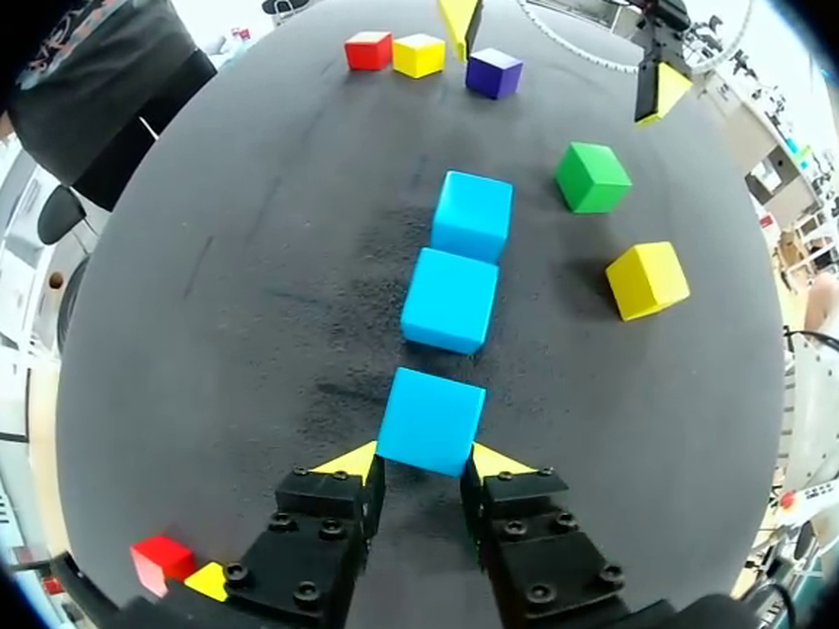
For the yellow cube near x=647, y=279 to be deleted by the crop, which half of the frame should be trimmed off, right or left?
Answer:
right
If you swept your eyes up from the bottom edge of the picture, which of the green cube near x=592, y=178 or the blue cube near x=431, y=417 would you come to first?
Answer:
the blue cube
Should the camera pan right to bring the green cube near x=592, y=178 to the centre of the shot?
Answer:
yes
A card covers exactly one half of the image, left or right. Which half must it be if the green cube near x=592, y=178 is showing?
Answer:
left
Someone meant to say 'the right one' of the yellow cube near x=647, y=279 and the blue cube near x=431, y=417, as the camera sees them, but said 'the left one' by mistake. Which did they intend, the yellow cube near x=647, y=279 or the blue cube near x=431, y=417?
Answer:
the yellow cube
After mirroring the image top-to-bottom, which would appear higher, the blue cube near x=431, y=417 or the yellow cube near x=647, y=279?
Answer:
the blue cube
